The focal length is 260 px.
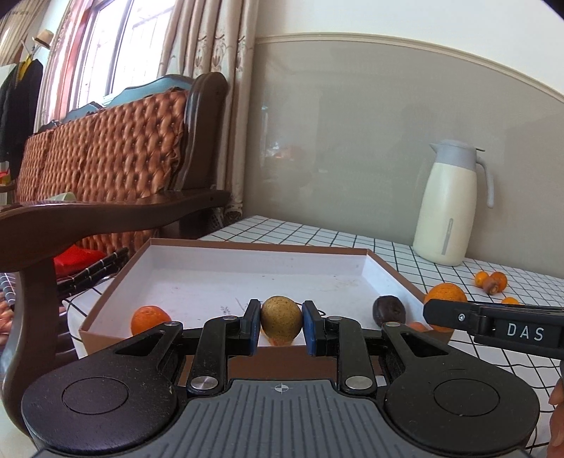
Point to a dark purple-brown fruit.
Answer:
(388, 310)

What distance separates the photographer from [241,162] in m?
0.72

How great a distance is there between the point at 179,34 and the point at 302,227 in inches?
29.68

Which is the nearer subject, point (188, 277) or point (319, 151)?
point (188, 277)

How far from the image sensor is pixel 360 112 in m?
0.61

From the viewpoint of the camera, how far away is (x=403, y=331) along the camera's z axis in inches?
3.38

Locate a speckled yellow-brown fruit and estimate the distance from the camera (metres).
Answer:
[281,318], 0.132 metres

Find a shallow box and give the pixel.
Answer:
[225,246]

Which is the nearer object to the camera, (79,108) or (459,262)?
(459,262)

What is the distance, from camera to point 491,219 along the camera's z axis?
1.783 feet

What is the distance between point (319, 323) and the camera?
10.4 centimetres

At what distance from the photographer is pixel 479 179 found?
535mm

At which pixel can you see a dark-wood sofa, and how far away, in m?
(105, 155), 0.672 m

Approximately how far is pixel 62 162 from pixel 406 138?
1262 millimetres

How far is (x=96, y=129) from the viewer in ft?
2.35

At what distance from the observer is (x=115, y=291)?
224mm

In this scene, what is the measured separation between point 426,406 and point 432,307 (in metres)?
0.14

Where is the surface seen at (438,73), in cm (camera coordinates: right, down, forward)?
(41.7, -45.4, 49.9)

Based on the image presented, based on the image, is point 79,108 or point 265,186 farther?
point 79,108

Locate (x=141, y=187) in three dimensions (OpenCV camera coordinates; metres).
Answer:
(-0.363, -0.144, 0.604)
